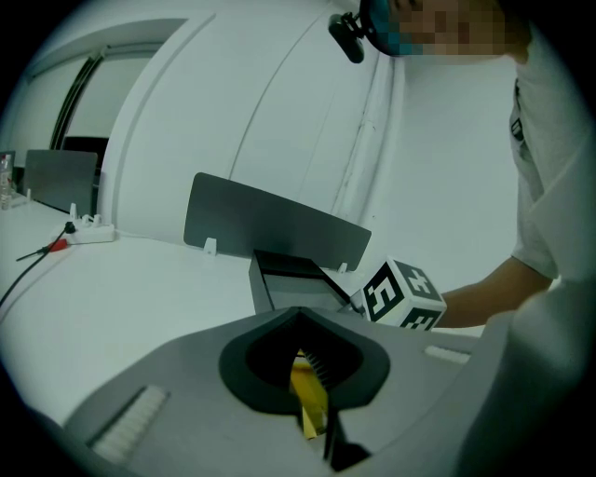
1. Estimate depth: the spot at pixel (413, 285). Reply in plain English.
The distance between the lens and the spot at pixel (413, 285) is 10.6 centimetres.
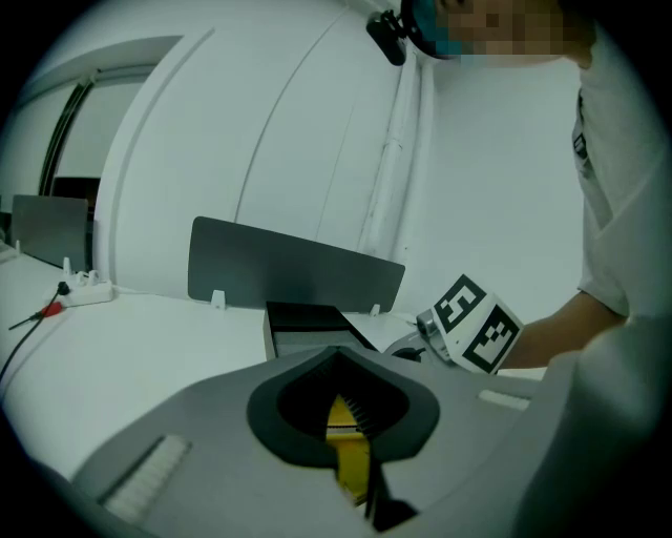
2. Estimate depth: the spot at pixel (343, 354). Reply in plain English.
The distance between the lens and the spot at pixel (343, 354) is 9.9 centimetres.
